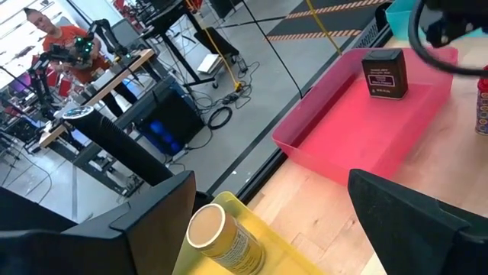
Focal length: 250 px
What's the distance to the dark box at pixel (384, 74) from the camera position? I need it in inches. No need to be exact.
Around 16 in
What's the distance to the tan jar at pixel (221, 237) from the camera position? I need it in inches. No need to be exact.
Around 11 in
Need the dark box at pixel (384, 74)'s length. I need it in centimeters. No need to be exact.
Around 9 cm
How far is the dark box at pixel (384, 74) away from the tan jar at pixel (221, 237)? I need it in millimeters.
Around 364 mm
